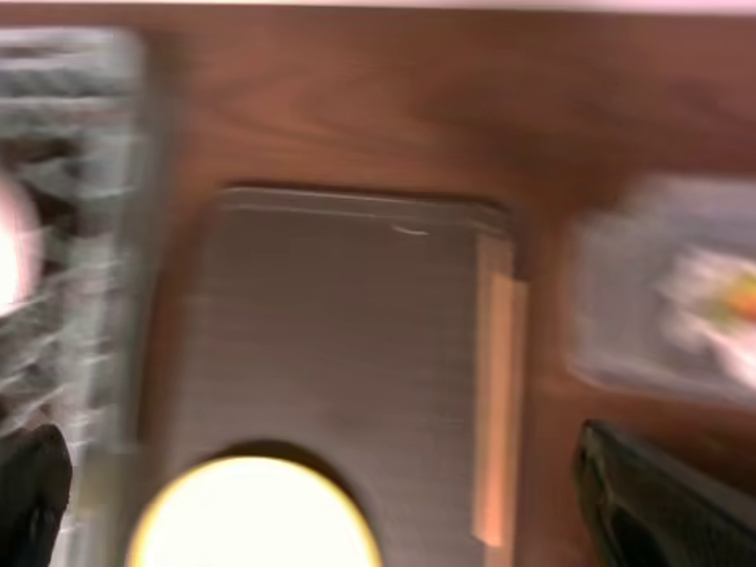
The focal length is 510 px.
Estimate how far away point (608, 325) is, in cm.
40.9
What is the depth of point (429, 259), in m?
0.435
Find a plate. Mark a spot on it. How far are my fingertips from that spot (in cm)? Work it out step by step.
Where the fingertips would meet: pixel (309, 469), depth ≈ 9.5 cm
Plate: pixel (244, 512), depth ≈ 40.7 cm
Forward = object depth - fingertip depth = 40.7 - 9.5 = 31.2 cm
Right of the fingertips ≈ -5.2 cm
Down from the fingertips ≈ 15.0 cm
Total distance = √(forward² + right² + down²) = √(31.2² + (-5.2)² + 15.0²) = 35.0 cm
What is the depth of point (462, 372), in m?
0.415
